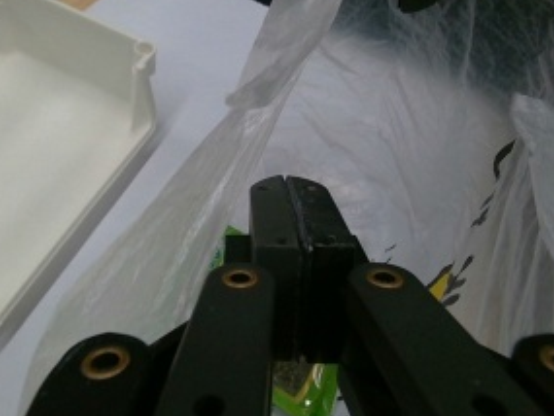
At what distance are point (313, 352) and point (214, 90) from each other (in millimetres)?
420

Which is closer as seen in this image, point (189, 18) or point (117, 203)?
point (117, 203)

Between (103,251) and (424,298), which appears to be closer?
(424,298)

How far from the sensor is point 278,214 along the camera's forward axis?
3.84 inches

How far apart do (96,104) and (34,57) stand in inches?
3.43

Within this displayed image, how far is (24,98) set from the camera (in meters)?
0.399

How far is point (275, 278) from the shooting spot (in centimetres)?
8.4

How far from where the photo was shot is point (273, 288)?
0.241 feet

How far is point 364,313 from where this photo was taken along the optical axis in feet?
0.231

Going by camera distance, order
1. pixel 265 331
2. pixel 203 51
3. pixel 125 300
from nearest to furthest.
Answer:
1. pixel 265 331
2. pixel 125 300
3. pixel 203 51

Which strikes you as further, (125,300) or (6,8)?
(6,8)

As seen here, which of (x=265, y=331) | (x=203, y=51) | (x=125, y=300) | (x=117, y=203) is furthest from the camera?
(x=203, y=51)

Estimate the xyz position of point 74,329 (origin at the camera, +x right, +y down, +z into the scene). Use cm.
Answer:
(-15.1, 9.1, 30.4)

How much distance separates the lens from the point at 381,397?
7.1cm

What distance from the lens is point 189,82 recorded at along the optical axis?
0.464m

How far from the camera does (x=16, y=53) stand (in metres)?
0.420

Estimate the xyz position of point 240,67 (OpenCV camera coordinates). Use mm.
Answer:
(-44, -166, 495)

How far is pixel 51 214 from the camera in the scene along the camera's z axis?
34.5cm

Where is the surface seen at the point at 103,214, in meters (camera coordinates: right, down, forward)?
(-0.151, 0.006, 0.358)

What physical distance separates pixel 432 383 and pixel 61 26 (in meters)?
0.439

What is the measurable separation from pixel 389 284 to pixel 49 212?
34.4 cm

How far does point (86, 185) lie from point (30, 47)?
0.173m

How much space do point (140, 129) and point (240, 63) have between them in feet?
0.519
